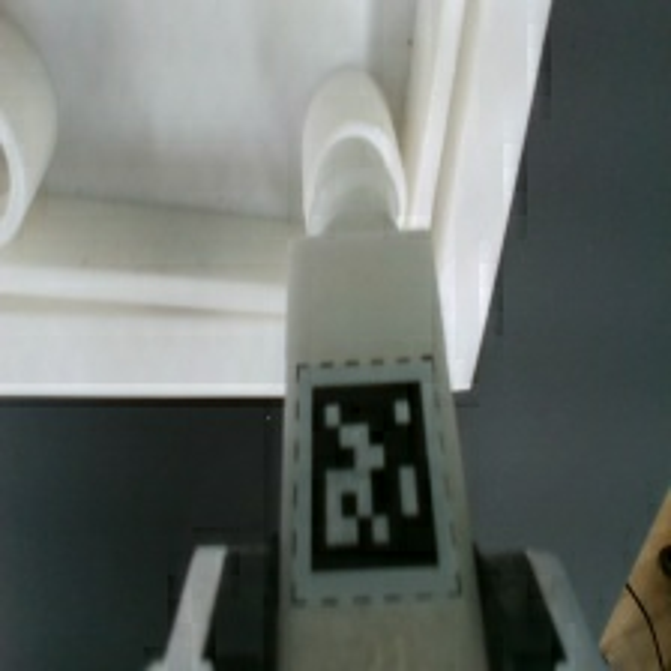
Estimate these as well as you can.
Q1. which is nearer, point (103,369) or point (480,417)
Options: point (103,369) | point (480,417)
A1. point (103,369)

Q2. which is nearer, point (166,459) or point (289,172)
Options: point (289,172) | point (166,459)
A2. point (289,172)

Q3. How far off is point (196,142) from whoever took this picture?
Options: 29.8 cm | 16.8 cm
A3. 16.8 cm

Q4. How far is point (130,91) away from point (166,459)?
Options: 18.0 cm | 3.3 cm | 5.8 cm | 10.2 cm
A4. 10.2 cm

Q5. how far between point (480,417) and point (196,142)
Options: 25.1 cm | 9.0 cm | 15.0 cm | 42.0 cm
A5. 15.0 cm

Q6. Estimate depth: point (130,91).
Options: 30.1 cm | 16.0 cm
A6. 16.0 cm

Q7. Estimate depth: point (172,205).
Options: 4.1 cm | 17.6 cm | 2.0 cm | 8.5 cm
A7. 17.6 cm

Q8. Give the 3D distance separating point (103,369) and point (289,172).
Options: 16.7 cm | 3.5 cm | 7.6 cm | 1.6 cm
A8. 7.6 cm

